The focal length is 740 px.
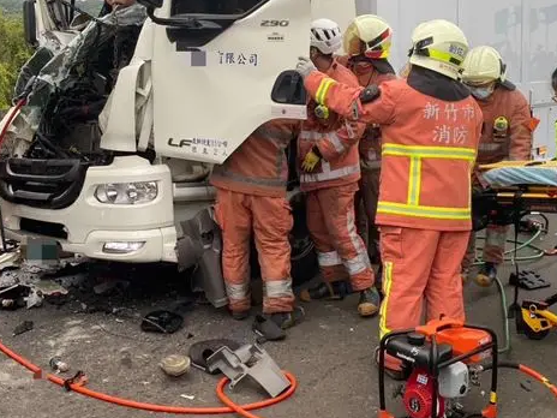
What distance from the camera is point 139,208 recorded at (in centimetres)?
466

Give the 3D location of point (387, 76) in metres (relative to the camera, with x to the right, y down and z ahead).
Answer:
(0.78, -0.96, 5.33)

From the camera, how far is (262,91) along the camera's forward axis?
455 centimetres

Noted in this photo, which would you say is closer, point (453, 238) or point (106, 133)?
point (453, 238)

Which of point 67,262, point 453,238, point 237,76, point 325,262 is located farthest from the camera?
point 67,262

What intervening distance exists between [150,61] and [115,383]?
2029mm

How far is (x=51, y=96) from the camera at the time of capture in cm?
512

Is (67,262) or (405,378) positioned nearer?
(405,378)

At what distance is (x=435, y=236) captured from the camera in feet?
12.4

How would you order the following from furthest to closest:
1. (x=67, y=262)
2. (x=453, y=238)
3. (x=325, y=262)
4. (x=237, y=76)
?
(x=67, y=262) → (x=325, y=262) → (x=237, y=76) → (x=453, y=238)

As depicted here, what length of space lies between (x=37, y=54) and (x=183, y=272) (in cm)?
198

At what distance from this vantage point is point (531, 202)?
425cm

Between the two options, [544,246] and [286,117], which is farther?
[544,246]

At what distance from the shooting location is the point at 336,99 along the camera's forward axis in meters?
3.88

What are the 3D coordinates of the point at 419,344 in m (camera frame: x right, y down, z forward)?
(0.62, 0.59, 3.25)

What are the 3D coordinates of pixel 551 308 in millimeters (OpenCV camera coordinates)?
(1967, 713, 5312)

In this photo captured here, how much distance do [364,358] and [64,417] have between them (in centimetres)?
170

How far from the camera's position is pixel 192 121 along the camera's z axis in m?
4.70

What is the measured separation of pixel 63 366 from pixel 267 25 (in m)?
2.33

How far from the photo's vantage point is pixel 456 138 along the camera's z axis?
3746mm

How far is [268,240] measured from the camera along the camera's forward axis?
4847 millimetres

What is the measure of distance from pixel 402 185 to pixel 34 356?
2457mm

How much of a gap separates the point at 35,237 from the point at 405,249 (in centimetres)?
274
